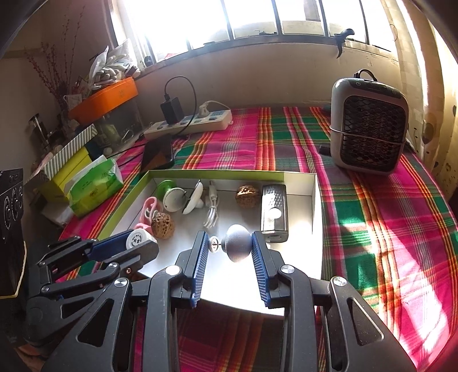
**Which arrow key, left or right, moves a cursor on this image from the white jar toward the dark remote-like block located at x=273, y=212?**
right

**An arrow drawn on the photo from the white jar to the dark remote-like block located at x=273, y=212 points which way horizontally, right or left?**
right

